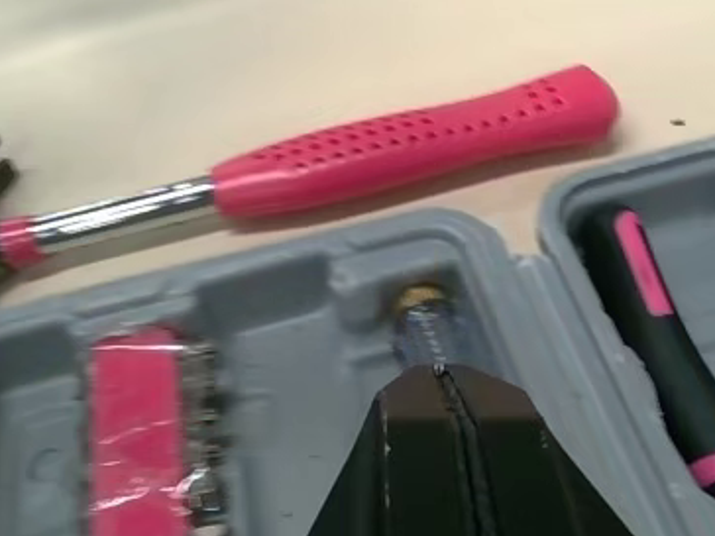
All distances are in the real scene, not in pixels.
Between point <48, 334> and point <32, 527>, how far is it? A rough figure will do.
Roughly 38 millimetres.
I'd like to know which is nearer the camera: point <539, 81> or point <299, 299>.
point <299, 299>
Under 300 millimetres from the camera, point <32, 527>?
Yes
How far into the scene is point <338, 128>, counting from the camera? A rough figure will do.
Maybe 190 millimetres.
